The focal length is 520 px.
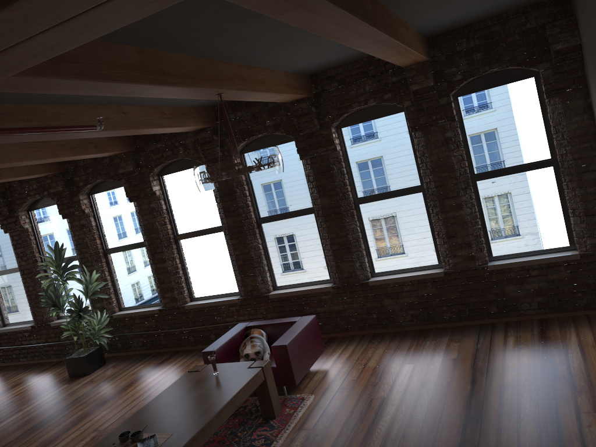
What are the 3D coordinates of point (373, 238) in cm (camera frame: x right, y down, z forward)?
(98, 50, 666)

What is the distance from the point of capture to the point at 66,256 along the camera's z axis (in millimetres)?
8886

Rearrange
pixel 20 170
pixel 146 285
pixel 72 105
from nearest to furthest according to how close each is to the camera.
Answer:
pixel 72 105, pixel 20 170, pixel 146 285

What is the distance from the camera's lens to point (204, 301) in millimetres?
7772

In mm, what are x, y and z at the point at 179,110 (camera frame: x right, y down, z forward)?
(-1452, -1089, 6323)

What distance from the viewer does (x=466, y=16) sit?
5197mm

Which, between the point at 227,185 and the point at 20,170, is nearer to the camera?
the point at 227,185

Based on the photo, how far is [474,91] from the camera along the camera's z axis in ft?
19.4

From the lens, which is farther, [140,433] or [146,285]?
[146,285]

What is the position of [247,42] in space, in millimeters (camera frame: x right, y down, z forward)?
(-406, -1255, 4109)

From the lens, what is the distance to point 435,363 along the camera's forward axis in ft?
17.6

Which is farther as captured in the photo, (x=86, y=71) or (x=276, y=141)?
(x=276, y=141)

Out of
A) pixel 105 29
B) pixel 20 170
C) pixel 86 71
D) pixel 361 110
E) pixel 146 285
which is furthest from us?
pixel 146 285

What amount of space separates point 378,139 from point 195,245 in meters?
3.21

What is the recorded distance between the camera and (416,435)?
4171mm

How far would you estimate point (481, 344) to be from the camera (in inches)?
219

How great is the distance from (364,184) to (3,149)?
424 centimetres

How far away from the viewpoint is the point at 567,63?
526 centimetres

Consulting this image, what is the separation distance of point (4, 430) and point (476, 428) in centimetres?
569

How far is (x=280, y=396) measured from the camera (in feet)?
17.9

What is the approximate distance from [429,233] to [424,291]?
28.3 inches

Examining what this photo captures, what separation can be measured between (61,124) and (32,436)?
12.6 ft

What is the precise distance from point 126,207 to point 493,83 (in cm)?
568
